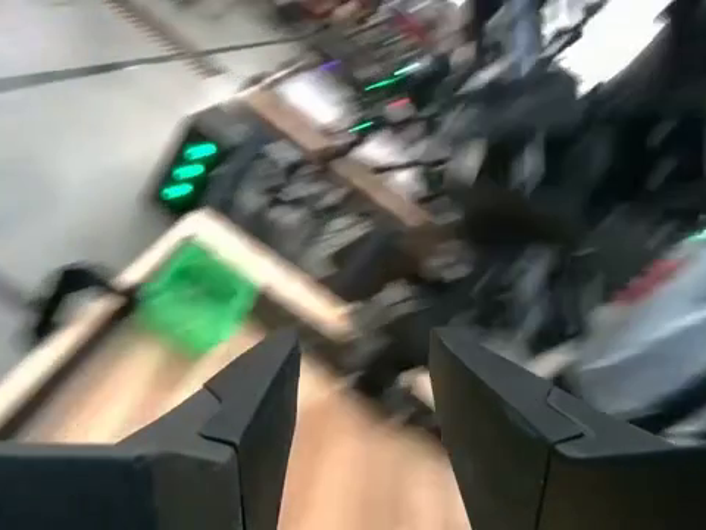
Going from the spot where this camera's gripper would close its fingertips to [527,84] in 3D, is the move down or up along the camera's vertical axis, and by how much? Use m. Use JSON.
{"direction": "up", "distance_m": 0.110}

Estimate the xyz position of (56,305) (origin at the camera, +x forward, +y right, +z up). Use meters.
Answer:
(0.527, -0.341, -0.047)

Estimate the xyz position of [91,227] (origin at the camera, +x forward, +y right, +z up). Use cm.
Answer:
(188.6, -106.9, 15.4)

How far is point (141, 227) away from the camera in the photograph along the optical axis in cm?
208.5

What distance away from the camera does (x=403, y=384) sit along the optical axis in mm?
797

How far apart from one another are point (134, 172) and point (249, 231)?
0.656 m

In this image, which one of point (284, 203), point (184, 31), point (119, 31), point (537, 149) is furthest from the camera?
point (184, 31)

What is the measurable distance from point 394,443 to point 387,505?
0.115m

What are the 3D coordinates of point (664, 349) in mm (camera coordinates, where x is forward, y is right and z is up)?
(2560, 1623, -443)

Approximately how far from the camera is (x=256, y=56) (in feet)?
17.028

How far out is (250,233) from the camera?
2.437 m

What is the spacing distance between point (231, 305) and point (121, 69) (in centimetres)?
318.3

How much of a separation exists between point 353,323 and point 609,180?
64.6cm

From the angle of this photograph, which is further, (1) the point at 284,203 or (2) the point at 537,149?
(1) the point at 284,203

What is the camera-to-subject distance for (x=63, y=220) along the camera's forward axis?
1.812 metres

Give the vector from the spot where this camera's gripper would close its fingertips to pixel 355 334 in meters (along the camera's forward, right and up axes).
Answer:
(0.725, -0.001, -0.102)

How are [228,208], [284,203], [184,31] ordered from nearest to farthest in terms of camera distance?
[228,208] < [284,203] < [184,31]

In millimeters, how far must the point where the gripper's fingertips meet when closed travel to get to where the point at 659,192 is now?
206

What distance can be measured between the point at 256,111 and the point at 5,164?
1.123m

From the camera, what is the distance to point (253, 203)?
8.863 ft

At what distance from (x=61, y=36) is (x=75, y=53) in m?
0.203

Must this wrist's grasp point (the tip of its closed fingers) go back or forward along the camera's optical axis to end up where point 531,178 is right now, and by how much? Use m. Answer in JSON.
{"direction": "forward", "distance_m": 0.143}

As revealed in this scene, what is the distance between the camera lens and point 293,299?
819 mm

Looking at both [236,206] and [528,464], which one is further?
[236,206]

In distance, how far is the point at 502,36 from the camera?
0.253 metres

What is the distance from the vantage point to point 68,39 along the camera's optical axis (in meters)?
2.956

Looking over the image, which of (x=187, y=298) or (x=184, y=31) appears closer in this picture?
(x=187, y=298)
